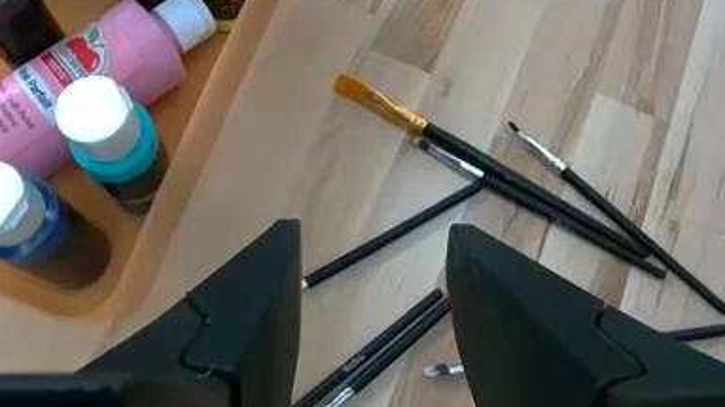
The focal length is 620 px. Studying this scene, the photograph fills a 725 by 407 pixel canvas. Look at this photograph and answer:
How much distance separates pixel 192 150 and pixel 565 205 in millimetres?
190

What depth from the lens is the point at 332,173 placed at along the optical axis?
32.2cm

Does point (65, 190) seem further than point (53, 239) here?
Yes

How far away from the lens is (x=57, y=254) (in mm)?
239

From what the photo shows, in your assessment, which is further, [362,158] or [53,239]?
[362,158]

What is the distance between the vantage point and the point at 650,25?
36.9cm

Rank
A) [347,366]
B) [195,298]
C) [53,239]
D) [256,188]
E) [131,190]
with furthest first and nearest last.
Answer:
1. [256,188]
2. [347,366]
3. [131,190]
4. [53,239]
5. [195,298]

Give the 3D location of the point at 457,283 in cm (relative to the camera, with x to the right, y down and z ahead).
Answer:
(1.5, 1.2, 9.9)

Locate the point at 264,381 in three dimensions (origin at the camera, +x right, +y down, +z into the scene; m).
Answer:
(-0.012, 0.021, 0.075)

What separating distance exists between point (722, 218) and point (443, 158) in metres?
0.15

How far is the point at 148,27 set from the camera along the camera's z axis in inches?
11.10

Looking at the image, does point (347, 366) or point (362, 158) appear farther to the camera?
point (362, 158)

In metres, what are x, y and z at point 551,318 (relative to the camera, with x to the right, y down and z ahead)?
(0.021, 0.013, 0.073)

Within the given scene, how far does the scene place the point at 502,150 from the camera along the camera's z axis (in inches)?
13.22

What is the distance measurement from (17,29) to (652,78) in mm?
338

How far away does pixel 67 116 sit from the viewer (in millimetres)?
211

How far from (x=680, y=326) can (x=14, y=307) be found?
1.067ft

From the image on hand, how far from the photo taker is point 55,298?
0.27m

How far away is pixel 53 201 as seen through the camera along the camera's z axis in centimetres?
22.7

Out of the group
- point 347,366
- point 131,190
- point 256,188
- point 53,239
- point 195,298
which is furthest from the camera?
point 256,188

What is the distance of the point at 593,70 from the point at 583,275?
0.12 metres

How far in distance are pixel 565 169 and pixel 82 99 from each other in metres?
0.24

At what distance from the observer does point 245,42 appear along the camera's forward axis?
30.1 cm
